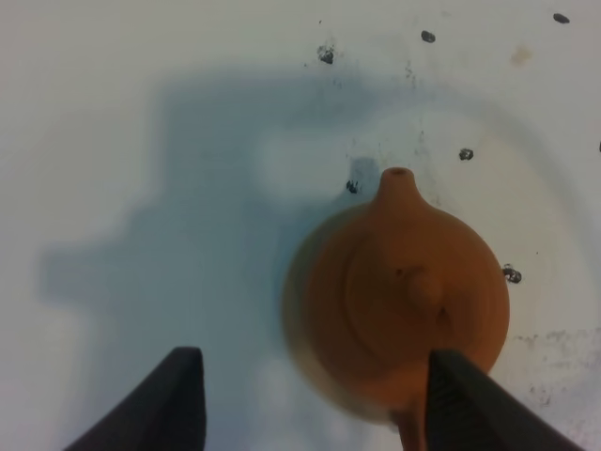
Estimate depth: the spot at pixel <489, 307>. Round it.
about 23 centimeters
depth of the spot at pixel <286, 316>
Round it.
about 28 centimeters
what is distance of the spot at pixel <261, 222> to the camera
Round it.
about 30 centimeters
At what distance from the camera does the spot at pixel <210, 71> appear? Round it.
about 32 centimeters
What's the depth of the spot at pixel <381, 291> in this frame? Round it.
about 22 centimeters
Depth to the spot at pixel <245, 83>, please. Round it.
about 31 centimeters
Range to the spot at pixel <176, 209>? Round it.
about 30 centimeters
